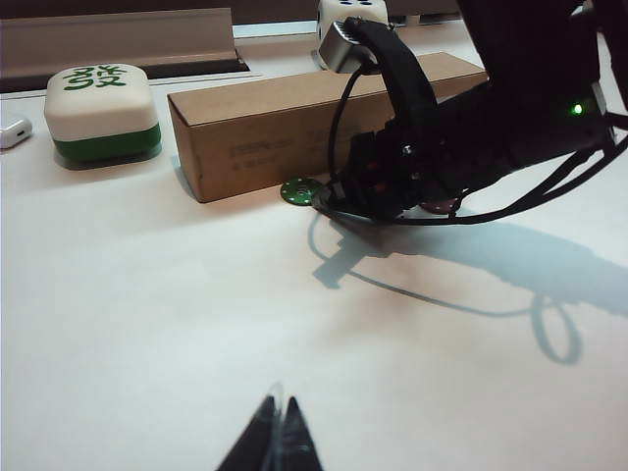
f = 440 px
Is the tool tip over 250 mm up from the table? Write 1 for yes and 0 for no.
0.
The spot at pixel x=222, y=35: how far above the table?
21 mm.
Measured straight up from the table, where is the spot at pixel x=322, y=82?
66 mm.
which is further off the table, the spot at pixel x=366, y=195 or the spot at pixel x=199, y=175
The spot at pixel x=366, y=195.
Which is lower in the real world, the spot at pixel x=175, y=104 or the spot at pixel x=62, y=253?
The spot at pixel x=62, y=253.
